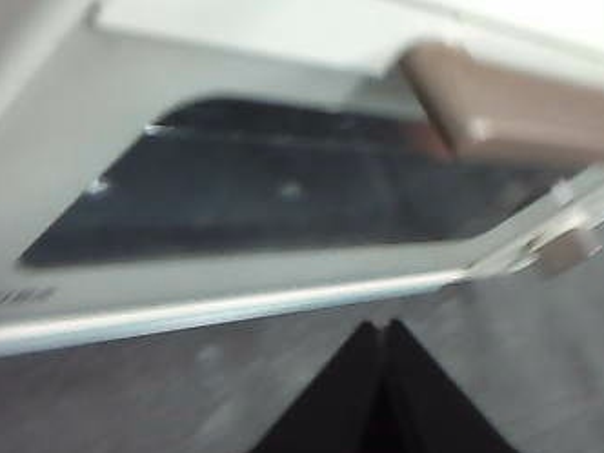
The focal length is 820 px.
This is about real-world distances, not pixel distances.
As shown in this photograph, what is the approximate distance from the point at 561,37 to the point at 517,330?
0.325 meters

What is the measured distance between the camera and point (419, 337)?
17.53 inches

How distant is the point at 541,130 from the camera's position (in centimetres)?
19.7

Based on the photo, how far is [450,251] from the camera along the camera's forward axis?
39.2cm

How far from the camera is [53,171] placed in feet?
0.610

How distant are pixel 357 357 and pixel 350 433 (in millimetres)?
16

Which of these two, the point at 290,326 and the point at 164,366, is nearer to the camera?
the point at 164,366

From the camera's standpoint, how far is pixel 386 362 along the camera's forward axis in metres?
0.106

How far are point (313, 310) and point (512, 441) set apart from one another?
0.139m

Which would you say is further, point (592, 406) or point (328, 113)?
point (592, 406)

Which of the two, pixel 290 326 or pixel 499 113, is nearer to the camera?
pixel 499 113

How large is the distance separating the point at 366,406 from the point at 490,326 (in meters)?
0.407

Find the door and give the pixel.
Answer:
[315, 188]

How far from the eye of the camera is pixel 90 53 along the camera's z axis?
0.150 meters

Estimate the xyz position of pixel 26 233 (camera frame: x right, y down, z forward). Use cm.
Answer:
(-6.7, 0.1, 21.1)

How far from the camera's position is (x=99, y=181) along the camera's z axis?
19.9 cm

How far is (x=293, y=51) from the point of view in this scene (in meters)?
0.171

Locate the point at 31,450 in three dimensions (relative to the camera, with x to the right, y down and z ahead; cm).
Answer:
(-8.7, 7.2, 28.9)
